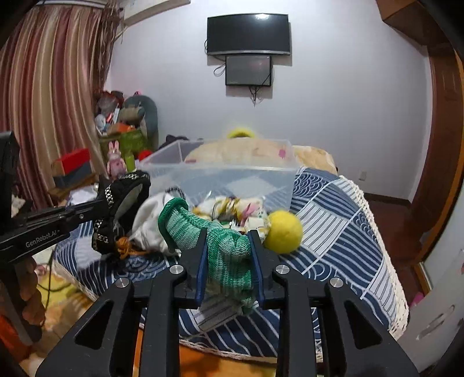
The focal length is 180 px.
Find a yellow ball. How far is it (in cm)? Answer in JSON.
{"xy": [283, 232], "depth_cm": 17.1}
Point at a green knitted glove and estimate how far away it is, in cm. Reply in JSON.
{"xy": [223, 246], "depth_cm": 10.2}
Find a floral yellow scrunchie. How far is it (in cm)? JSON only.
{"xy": [232, 209], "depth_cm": 19.6}
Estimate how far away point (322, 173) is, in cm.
32.9
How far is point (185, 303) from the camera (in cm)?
6.2
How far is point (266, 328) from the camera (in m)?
0.116
